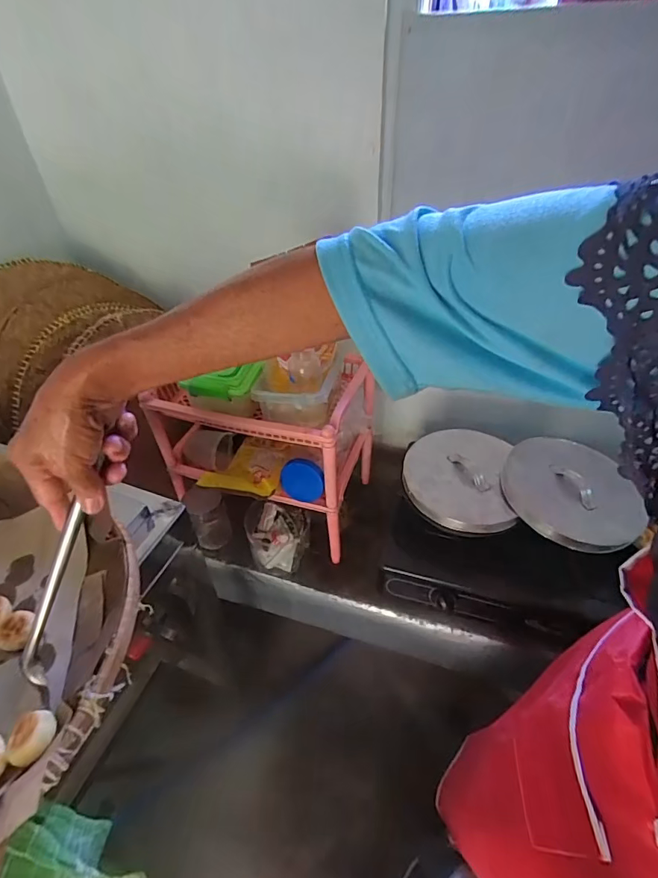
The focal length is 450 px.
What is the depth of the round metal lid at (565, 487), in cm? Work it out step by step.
Edges: (504, 461), (645, 531)
Real span ≈ 29.2 cm
Span in pixels = √((645 − 504)² + (531 − 461)²) = 157 px
Distance = focal length × real span / span in pixels = 450 × 29.2 / 157 = 83.7 cm
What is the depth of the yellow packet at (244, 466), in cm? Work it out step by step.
Edges: (202, 474), (279, 486)
Real span ≈ 16.1 cm
Span in pixels = √((279 − 202)² + (486 − 474)²) = 78 px
Distance = focal length × real span / span in pixels = 450 × 16.1 / 78 = 92.9 cm
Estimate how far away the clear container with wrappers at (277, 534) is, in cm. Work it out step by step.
Edges: (277, 504), (277, 575)
Real span ≈ 15.5 cm
Span in pixels = 575 − 504 = 71 px
Distance = focal length × real span / span in pixels = 450 × 15.5 / 71 = 98.2 cm
